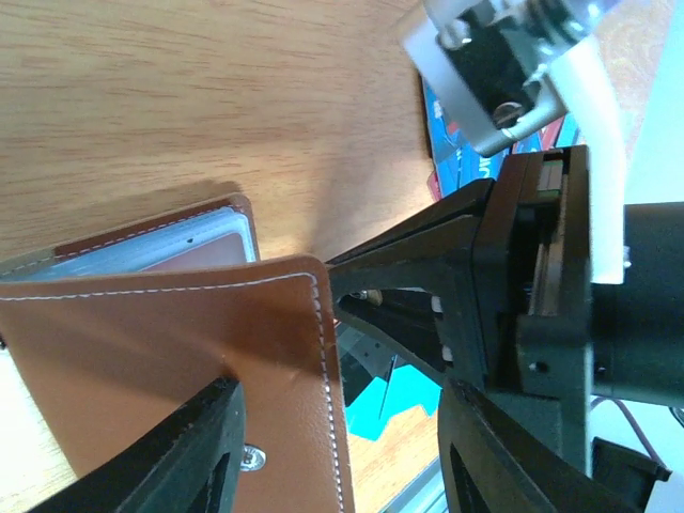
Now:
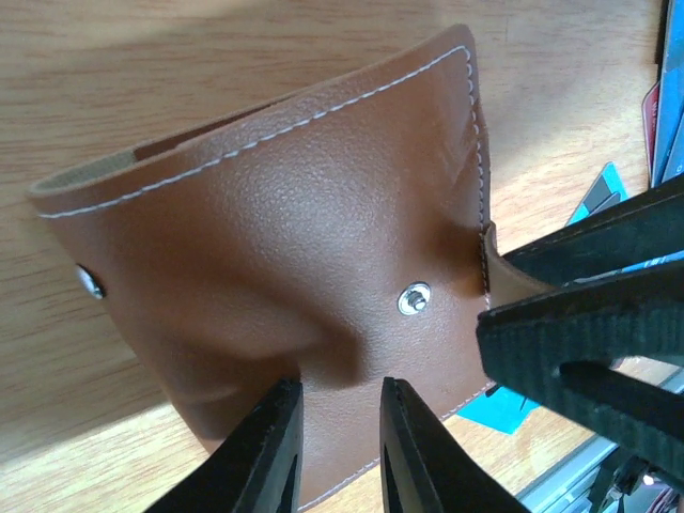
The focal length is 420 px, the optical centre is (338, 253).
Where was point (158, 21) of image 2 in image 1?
[77, 161]
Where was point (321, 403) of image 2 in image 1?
hidden
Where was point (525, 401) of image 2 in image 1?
[382, 408]
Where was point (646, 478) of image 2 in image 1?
hidden
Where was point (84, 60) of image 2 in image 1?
[28, 186]
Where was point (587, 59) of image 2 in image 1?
[378, 159]
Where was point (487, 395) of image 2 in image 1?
[347, 406]
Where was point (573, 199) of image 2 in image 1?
hidden
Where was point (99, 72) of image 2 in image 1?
[38, 192]
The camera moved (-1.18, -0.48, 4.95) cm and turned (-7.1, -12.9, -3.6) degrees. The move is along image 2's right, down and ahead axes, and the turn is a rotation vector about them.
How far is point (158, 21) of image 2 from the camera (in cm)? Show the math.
In image 1: (77, 161)
Lens distortion: small
Corrected for the turn = (77, 161) rotated by (7.1, 12.9, 3.6) degrees = (194, 105)
Shift in y = 105 - 21 = 84 px
Pixels from centre = 105 - 253 = -148 px
Depth = (focal length * move down - pixels from centre * move ahead) / shift = (420 * (-0.48) - (-148) * 4.95) / 84 = (-201.6 - (-732.6)) / 84 = 531 / 84 = 6.3 cm
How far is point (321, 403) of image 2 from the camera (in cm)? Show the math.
In image 1: hidden, so can't triangulate
Depth by eye ≈ 10.0 cm
